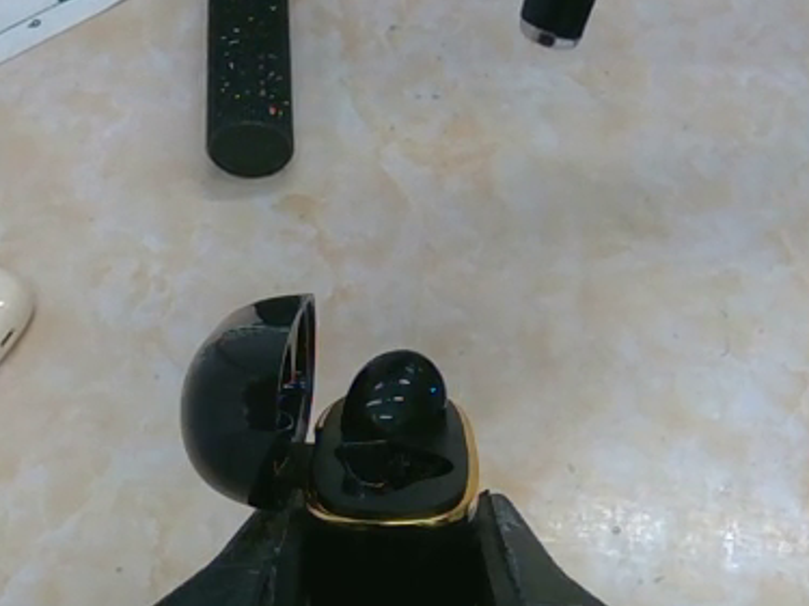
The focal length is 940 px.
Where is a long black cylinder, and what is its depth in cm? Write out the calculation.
Location: (251, 42)
Opposite edges: (208, 28), (288, 28)
Apparent span = 288 - 208 = 80 px
Real span ≈ 3.7 cm
Distance from the camera = focal length · real span / apparent span = 940 · 3.7 / 80 = 43.5 cm
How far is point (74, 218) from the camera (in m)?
0.428
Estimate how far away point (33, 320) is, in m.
0.404
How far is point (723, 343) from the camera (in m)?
0.368
